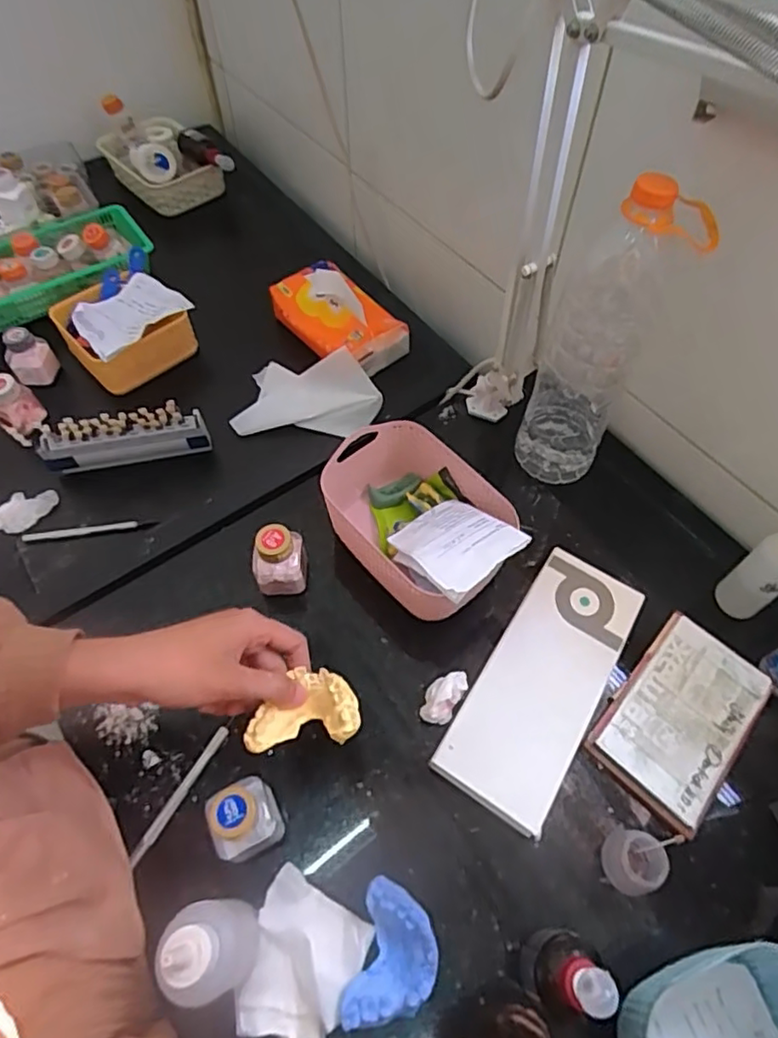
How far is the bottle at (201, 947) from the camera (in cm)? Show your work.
Edge pixels: (202, 900), (202, 1008)
Actual size ~ 6.3 cm
Size in pixels = 1008 - 900 = 108 px
Focal length ~ 610 px
Distance = focal length * actual size / size in pixels = 610 * 6.3 / 108 = 35.6 cm
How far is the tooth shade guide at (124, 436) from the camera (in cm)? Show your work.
Edge pixels: (36, 451), (205, 424)
Actual size ~ 19.1 cm
Size in pixels = sqrt((205 - 36)**2 + (451 - 424)**2) = 171 px
Distance = focal length * actual size / size in pixels = 610 * 19.1 / 171 = 68.1 cm
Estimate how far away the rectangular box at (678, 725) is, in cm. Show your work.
Edge pixels: (734, 652), (633, 796)
Actual size ~ 14.3 cm
Size in pixels = sqrt((734 - 633)**2 + (796 - 652)**2) = 176 px
Distance = focal length * actual size / size in pixels = 610 * 14.3 / 176 = 49.6 cm
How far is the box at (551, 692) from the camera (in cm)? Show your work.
Edge pixels: (608, 574), (481, 805)
Actual size ~ 21.7 cm
Size in pixels = sqrt((608 - 481)**2 + (805 - 574)**2) = 264 px
Distance = focal length * actual size / size in pixels = 610 * 21.7 / 264 = 50.1 cm
